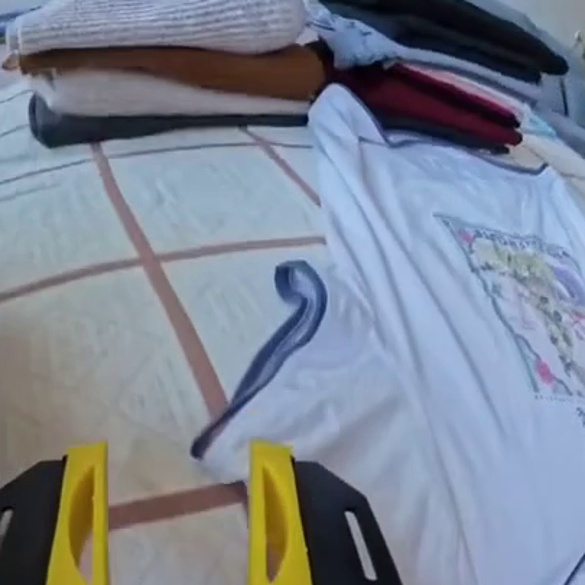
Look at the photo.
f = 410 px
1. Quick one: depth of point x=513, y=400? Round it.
About 12 inches
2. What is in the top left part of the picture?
It is a stack of folded clothes.
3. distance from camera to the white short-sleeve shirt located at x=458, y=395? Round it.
About 11 inches
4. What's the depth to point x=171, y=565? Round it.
About 6 inches
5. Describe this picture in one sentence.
A gripper with yellow fingers is held over a bed where a white printed shirt with dark trim is laid out in front of stacks of folded clothes.
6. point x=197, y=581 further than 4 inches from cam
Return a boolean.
True
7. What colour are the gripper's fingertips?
The fingertips are yellow.
